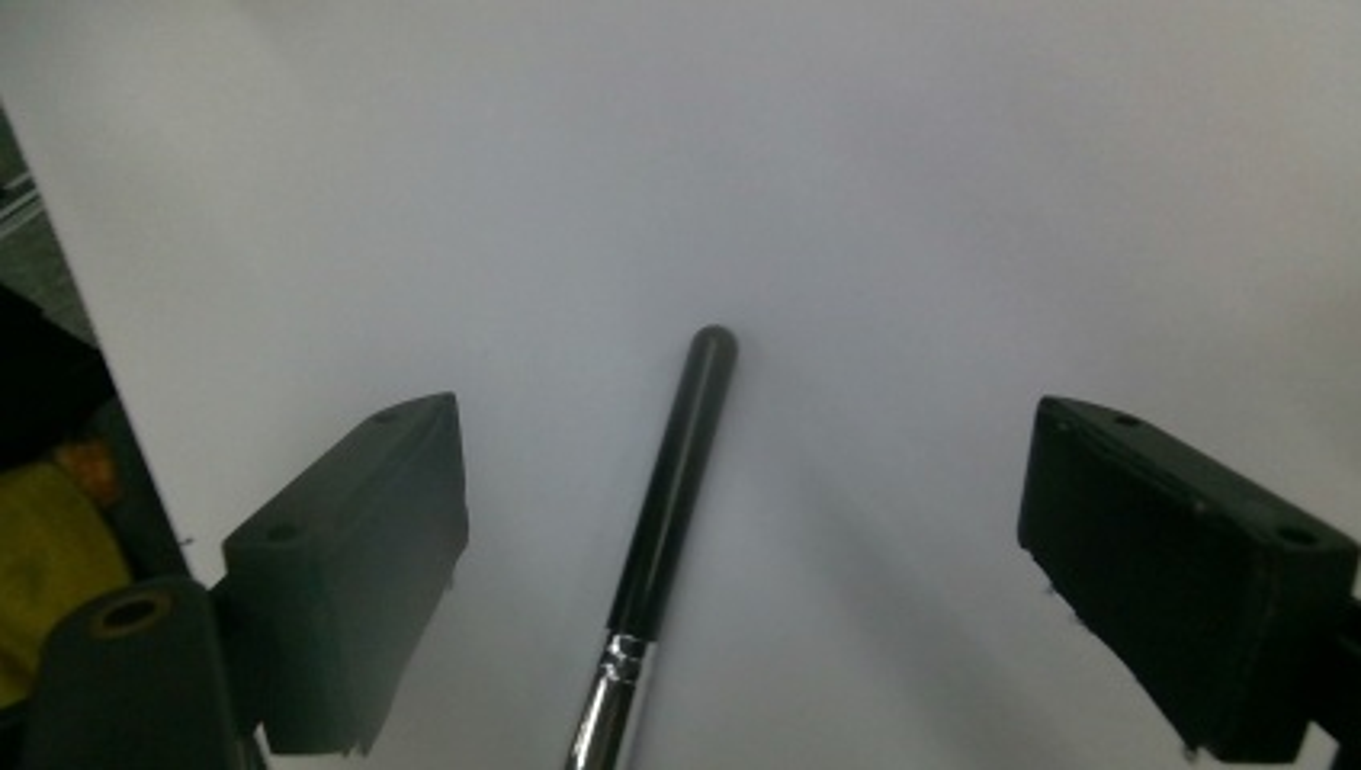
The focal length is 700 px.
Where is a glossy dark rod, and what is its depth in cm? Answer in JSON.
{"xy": [682, 457], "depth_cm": 16.1}
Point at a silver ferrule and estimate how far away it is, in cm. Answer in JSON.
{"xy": [601, 739], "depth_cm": 14.9}
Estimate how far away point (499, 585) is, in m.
0.167
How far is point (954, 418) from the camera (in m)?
0.165
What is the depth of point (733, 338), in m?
0.170
